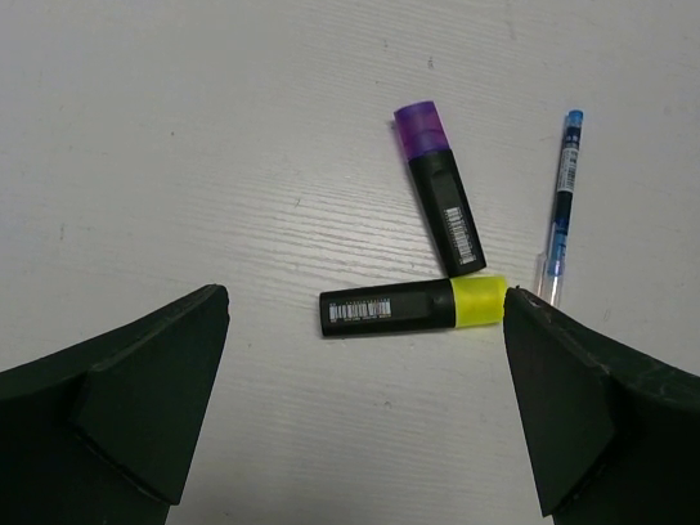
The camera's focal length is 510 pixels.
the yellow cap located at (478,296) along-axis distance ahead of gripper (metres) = 0.071
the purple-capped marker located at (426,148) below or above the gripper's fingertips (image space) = above
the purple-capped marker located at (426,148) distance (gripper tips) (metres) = 0.161
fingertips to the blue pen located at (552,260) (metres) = 0.183
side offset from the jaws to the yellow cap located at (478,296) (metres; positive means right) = 0.058
